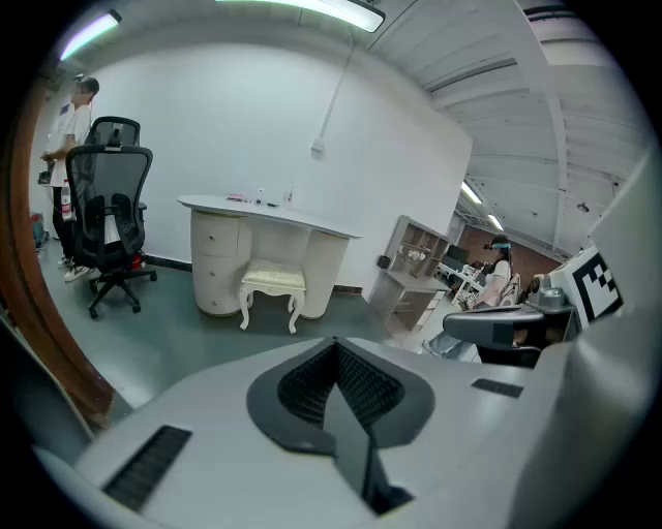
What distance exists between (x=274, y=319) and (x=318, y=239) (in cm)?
66.9

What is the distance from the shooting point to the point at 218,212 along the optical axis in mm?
628

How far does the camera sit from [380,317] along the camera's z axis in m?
1.622

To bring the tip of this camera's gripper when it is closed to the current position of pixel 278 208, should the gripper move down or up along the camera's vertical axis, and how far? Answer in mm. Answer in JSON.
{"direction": "up", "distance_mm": 473}

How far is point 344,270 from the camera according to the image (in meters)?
1.626

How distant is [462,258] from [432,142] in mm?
3192

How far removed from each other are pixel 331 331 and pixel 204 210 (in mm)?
1141

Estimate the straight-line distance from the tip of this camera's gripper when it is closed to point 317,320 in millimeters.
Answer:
1193

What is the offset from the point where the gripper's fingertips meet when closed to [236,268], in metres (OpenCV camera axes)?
(-0.581, -0.021, 0.741)

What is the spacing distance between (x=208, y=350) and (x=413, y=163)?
7.478 feet

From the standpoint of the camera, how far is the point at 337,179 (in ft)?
4.035

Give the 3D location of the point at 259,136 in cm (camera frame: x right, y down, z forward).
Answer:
(-54.6, -94.7, 91.8)

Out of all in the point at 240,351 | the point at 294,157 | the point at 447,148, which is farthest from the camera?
the point at 447,148

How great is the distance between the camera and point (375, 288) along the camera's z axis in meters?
1.784

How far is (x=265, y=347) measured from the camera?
84.2 centimetres

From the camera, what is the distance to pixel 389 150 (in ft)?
4.067

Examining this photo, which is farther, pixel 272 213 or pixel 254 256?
pixel 254 256

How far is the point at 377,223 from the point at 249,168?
123.2cm

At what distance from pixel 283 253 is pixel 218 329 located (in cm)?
78.4

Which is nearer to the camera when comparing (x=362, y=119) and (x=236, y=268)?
(x=236, y=268)

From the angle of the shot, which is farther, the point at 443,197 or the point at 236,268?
the point at 443,197

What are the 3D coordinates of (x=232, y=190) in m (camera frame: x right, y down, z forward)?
(-0.764, -0.555, 1.015)

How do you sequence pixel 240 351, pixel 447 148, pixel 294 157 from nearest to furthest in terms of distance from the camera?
pixel 240 351 → pixel 294 157 → pixel 447 148

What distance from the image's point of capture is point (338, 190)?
1.270m

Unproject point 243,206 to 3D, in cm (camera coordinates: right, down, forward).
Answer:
(-52.5, -33.8, 82.6)

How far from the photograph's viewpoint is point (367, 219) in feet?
4.792

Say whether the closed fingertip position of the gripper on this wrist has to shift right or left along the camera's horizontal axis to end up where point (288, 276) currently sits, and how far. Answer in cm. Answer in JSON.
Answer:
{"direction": "left", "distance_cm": 26.3}
